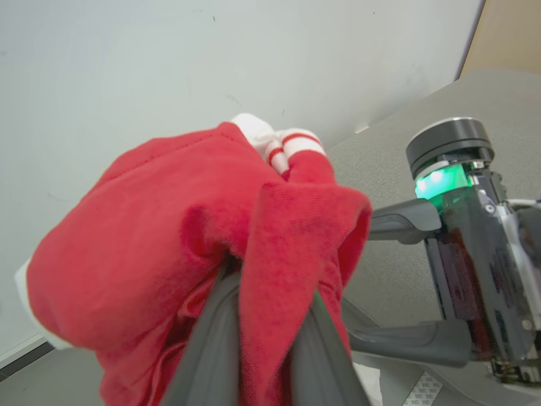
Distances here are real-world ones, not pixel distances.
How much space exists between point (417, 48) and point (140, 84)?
3.835 ft

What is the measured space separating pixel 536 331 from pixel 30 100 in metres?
0.637

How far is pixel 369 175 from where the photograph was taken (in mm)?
575

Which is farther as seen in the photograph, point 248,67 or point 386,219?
point 248,67

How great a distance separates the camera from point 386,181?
551 mm

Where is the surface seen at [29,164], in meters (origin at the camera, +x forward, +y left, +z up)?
(0.457, 0.425, 0.068)

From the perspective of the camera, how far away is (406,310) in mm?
485

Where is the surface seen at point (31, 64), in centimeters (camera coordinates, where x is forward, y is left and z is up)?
(40.8, 37.4, 21.9)

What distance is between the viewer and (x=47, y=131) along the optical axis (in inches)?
18.00

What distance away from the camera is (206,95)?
635 mm

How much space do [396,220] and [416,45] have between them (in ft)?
4.360

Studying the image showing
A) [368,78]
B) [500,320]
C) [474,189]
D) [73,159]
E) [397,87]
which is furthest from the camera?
[397,87]

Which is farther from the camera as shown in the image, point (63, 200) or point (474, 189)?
point (63, 200)

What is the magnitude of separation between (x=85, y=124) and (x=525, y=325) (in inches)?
24.53

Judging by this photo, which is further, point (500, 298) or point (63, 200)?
point (63, 200)

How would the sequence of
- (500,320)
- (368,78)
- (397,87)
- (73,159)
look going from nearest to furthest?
(500,320)
(73,159)
(368,78)
(397,87)

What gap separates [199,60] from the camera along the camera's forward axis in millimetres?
590

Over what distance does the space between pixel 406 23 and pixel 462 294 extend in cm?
122.4

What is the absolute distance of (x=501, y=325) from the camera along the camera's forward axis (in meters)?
0.129

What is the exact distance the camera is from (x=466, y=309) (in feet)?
0.459

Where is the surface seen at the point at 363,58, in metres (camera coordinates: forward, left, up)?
(0.966, -0.315, 0.492)

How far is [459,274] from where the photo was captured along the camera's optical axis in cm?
14.5

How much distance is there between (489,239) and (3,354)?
88.7 centimetres
